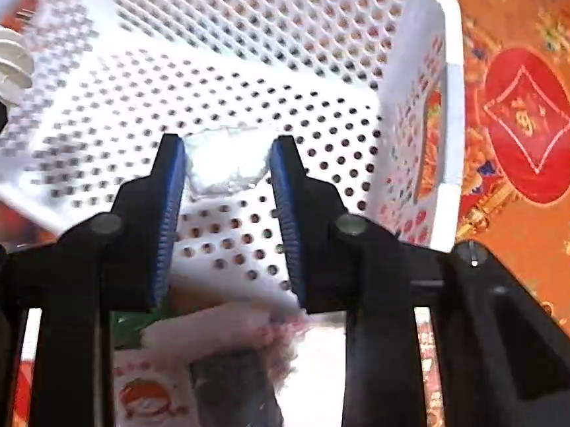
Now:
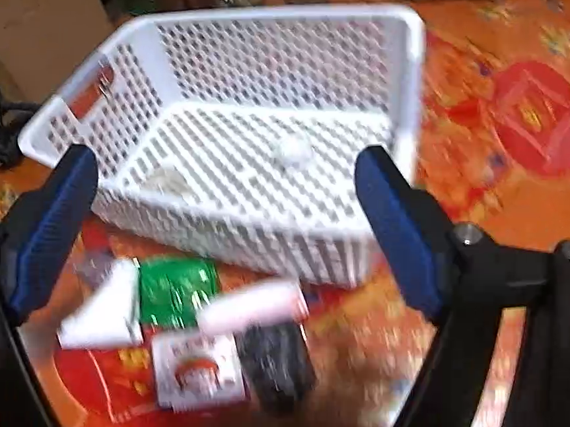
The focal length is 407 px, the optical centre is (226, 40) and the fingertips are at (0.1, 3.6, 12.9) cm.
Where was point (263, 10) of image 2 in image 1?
out of view
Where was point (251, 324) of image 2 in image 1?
[211, 351]
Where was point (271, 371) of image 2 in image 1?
[238, 413]
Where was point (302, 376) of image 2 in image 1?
[271, 419]
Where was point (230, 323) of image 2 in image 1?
[184, 347]
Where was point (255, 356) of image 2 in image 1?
[217, 391]
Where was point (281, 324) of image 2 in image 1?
[245, 354]
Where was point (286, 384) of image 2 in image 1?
out of view
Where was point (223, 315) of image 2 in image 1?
[175, 335]
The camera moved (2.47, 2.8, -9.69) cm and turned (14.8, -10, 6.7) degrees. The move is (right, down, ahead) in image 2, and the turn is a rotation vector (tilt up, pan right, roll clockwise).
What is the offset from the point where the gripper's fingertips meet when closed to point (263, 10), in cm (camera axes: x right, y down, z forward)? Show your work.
Same point in image 1: out of view, so can't triangulate
Depth ~ 37.6 cm
Right of the camera = (x - centre x) * depth / focal length = (263 - 226) * 37.6 / 407 = 3.4 cm
Down from the camera = (y - centre y) * depth / focal length = (10 - 40) * 37.6 / 407 = -2.8 cm
From the fingertips = (right, down, depth) - fingertips = (3.4, -2.8, 37.6) - (0.1, 3.6, 12.9) = (3.3, -6.4, 24.7) cm
Between the fingers? no
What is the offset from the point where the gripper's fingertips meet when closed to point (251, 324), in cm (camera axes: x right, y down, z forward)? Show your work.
Same point in image 1: (211, 351)
Lens distortion: too large to triangulate
Depth ~ 22.0 cm
Right of the camera ~ 1.7 cm
Down from the camera ~ 18.7 cm
From the fingertips = (right, down, depth) - fingertips = (1.7, 18.7, 22.0) - (0.1, 3.6, 12.9) = (1.6, 15.1, 9.1) cm
Between the fingers? no
